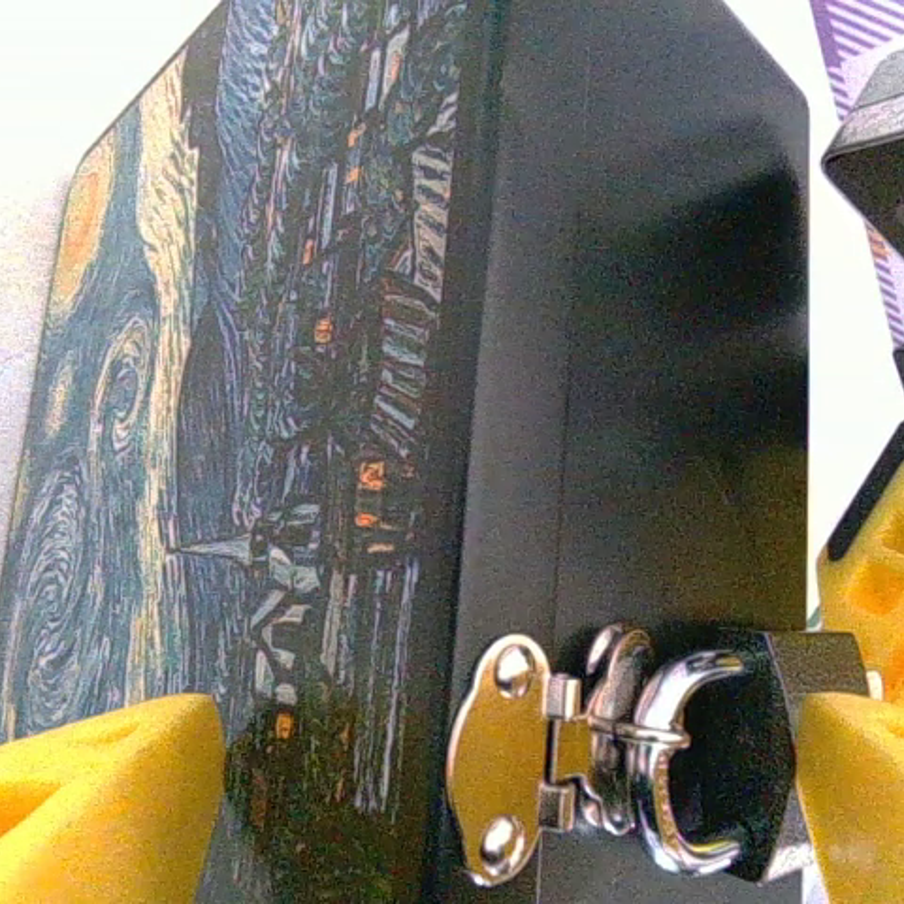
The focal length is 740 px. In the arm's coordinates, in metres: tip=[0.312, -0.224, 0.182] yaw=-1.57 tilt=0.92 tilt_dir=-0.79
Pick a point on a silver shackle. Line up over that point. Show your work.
Silver shackle: at (663, 754)
Going straight down, the gripper lands at: (507, 734)
Gap right in the image ≈ 0.006 m
Gap up in the image ≈ 0.000 m
Image right, in the arm's axes = (cos(yaw), sin(yaw)) = (cos(-1.57), sin(-1.57)) = (0.001, -1.000)
Image up, in the arm's axes = (-sin(yaw), cos(yaw)) = (1.000, 0.001)
Move = gap right × image right + gap up × image up = 0.006 × (0.001, -1.000) + 0.000 × (1.000, 0.001) = (0.000, -0.006) m
Target = tip + move = (0.312, -0.224) + (0.000, -0.006) = (0.312, -0.230) m
Length of the move = √(0.000² + (-0.006)²) = 0.006 m
Lined up before the move (within 0.02 m)? 0.006 < 0.02, so yes
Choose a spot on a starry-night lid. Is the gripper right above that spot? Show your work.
Starry-night lid: at (228, 434)
Going straight down, the gripper lands at: (507, 734)
Gap right in the image ≈ -0.022 m
Gap up in the image ≈ 0.040 m
Image right, in the arm's axes = (cos(yaw), sin(yaw)) = (cos(-1.57), sin(-1.57)) = (0.001, -1.000)
Image up, in the arm's axes = (-sin(yaw), cos(yaw)) = (1.000, 0.001)
Move = gap right × image right + gap up × image up = -0.022 × (0.001, -1.000) + 0.040 × (1.000, 0.001) = (0.040, 0.022) m
Target = tip + move = (0.312, -0.224) + (0.040, 0.022) = (0.352, -0.202) m
Length of the move = √(0.040² + 0.022²) = 0.046 m
Lined up (within 0.02 m)? 0.046 ≥ 0.02, so no
